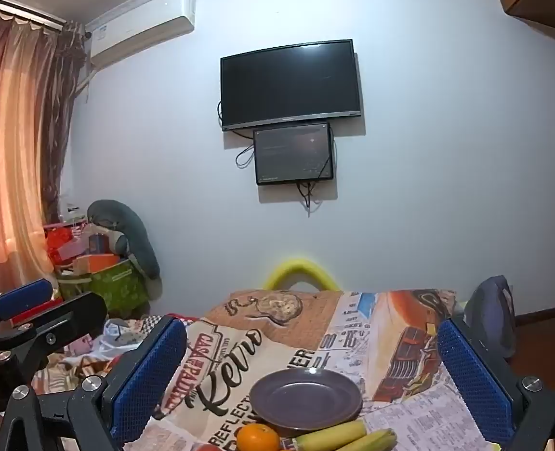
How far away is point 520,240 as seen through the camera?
1.304 m

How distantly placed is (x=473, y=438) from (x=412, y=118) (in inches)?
57.59

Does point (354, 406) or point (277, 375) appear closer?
point (354, 406)

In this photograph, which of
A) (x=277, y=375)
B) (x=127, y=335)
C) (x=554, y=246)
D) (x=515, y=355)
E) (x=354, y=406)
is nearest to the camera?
(x=354, y=406)

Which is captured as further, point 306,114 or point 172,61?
point 172,61

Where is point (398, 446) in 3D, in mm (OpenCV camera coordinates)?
(167, 323, 319)

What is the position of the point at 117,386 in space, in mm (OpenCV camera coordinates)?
(-53, 50, 76)

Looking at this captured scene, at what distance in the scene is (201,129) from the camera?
1.628 m

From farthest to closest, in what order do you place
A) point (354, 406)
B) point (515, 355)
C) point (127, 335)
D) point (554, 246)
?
1. point (554, 246)
2. point (515, 355)
3. point (127, 335)
4. point (354, 406)

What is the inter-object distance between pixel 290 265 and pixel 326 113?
806 millimetres

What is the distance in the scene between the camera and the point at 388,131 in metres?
1.413

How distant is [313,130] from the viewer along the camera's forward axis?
1419mm

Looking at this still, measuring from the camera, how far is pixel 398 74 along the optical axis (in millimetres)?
1356

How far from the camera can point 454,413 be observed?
34.7cm

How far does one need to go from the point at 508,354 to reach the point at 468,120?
4.175 feet

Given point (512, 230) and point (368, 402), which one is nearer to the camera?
point (368, 402)

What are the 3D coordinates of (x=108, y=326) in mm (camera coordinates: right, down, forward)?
(-537, 304, 788)

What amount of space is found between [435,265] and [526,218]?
656 millimetres

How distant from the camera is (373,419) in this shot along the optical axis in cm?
38.9

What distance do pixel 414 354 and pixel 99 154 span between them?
85.41 inches

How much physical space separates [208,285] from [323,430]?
1459mm

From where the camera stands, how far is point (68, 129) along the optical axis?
5.893 ft

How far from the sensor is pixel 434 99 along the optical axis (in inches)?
52.36
